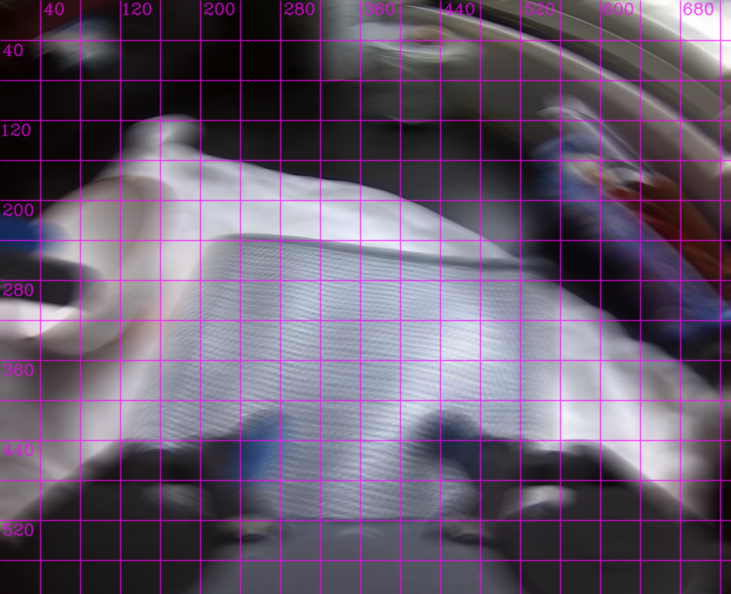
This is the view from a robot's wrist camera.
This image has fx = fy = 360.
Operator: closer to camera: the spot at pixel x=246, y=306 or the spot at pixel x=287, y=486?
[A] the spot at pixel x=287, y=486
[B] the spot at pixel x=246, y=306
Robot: A
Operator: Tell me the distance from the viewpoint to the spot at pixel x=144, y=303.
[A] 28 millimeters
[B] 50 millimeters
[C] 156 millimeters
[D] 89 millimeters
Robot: C
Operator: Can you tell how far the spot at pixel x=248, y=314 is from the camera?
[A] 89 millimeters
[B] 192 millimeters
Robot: B
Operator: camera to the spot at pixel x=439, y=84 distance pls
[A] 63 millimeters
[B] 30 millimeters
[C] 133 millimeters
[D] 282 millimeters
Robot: D
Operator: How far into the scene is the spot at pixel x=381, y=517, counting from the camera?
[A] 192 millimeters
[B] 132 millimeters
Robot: B
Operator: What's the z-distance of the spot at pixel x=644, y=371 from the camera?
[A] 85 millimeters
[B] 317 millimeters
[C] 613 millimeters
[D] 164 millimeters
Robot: D
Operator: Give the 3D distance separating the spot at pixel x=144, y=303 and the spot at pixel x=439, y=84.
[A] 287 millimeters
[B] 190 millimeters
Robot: A
